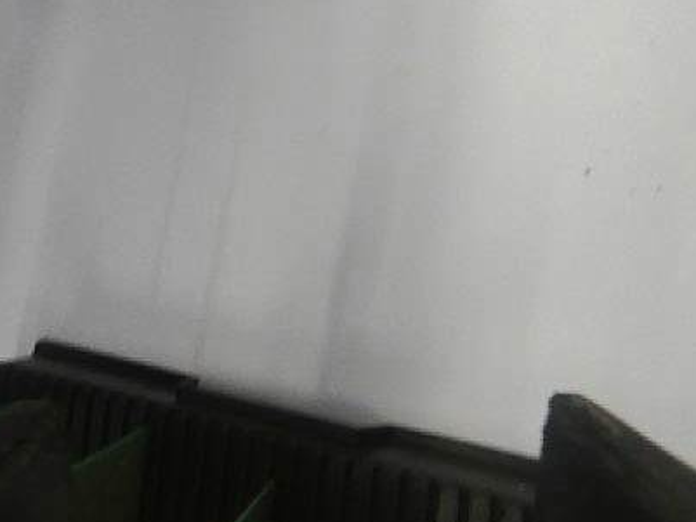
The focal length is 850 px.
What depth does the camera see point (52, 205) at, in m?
0.394 metres

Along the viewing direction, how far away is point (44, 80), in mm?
408 millimetres

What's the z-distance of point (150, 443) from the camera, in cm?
30.7 centimetres

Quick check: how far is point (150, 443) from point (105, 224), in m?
0.115 metres

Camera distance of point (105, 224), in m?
0.377 metres

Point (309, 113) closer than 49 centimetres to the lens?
yes

